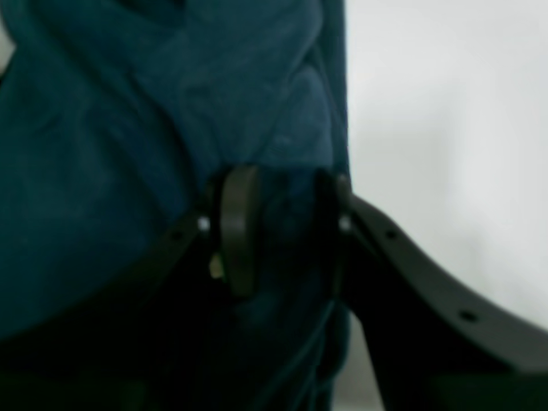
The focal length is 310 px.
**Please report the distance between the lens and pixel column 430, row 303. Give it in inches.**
2.2

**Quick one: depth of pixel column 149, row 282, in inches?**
2.6

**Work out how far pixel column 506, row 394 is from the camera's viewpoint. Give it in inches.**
1.5

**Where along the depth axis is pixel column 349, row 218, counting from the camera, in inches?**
3.4

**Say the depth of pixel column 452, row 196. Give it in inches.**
6.1

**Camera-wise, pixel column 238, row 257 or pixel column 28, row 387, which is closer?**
pixel column 28, row 387

